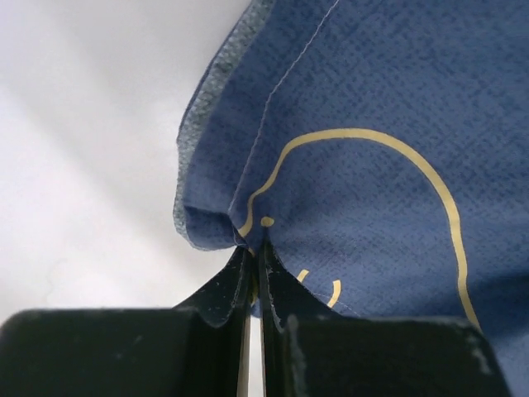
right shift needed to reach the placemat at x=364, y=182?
Yes

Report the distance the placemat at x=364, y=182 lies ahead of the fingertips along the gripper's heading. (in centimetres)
1.4 centimetres

